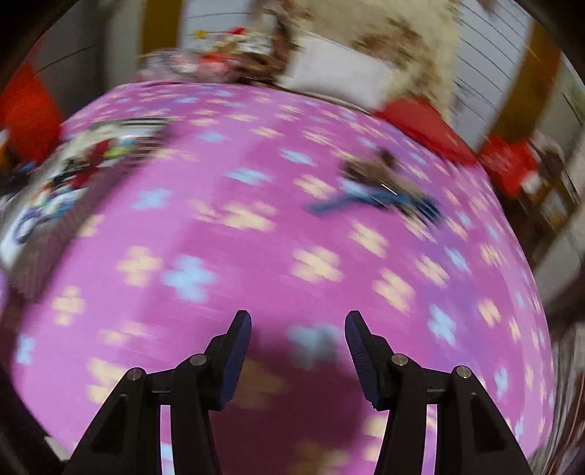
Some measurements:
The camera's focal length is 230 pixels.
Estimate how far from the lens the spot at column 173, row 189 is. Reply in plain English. Approximately 23.0 cm.
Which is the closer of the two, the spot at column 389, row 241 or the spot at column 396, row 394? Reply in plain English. That would be the spot at column 396, row 394.
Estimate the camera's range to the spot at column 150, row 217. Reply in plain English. I'd say 20.0 cm.
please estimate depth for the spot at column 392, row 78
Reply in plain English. Approximately 70.0 cm.
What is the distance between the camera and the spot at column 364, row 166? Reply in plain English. About 28.1 cm from the camera.
